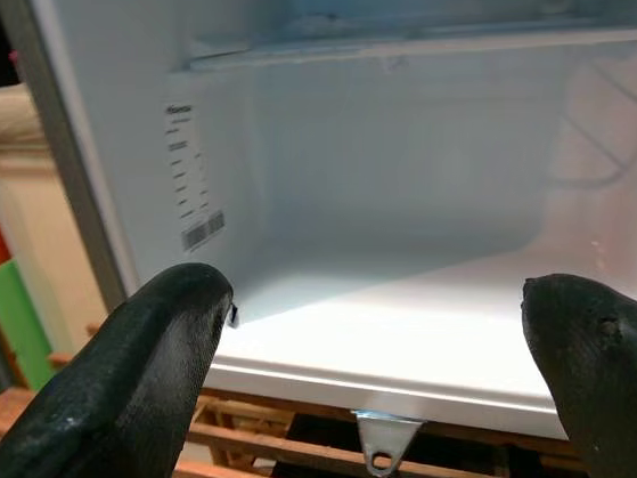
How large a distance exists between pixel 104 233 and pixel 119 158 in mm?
50

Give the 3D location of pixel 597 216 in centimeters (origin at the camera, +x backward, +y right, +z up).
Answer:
(-39.5, 24.6, 2.0)

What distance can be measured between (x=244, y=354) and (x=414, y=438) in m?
0.13

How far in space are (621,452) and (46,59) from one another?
30.8 cm

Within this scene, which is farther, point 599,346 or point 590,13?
point 590,13

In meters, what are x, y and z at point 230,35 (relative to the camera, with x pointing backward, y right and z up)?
(-0.397, -0.074, 0.173)

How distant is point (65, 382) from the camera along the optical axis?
6.2 centimetres

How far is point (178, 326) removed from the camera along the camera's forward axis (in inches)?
3.05

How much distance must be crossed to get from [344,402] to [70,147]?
24.0 cm

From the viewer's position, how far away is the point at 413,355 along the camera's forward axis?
1.047 feet

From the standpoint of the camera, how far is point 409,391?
29.4 cm

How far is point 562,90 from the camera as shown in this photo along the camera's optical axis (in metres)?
0.36

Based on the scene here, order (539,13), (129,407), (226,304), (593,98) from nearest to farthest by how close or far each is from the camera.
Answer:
(129,407)
(226,304)
(593,98)
(539,13)

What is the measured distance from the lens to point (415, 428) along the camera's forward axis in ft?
0.96

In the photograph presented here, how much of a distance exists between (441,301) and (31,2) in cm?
32.9

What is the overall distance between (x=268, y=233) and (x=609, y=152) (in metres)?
0.32

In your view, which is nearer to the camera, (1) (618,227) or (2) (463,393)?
(2) (463,393)

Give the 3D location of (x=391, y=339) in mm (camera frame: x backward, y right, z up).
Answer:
(-337, 54, -74)

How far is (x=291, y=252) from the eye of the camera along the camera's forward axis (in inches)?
18.16

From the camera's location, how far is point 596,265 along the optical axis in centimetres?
38.2

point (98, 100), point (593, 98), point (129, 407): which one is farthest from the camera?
point (593, 98)

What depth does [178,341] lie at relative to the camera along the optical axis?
3.04 inches

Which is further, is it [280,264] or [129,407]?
[280,264]
